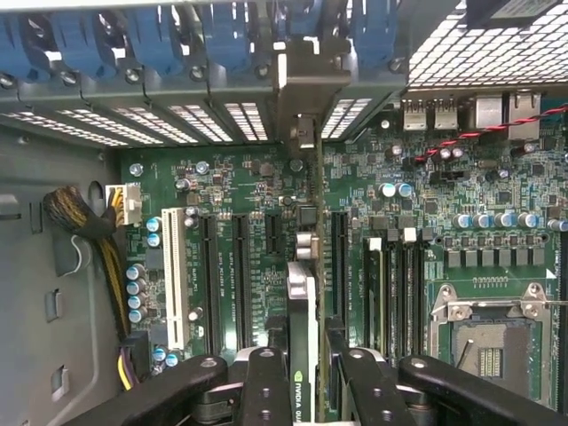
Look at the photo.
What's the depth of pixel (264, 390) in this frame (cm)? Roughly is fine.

8 centimetres

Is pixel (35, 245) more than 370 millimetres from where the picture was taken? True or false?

False

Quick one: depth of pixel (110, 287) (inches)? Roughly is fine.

8 inches

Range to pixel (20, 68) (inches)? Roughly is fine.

4 inches

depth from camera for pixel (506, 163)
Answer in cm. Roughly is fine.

21 centimetres

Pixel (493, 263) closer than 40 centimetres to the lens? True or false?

True

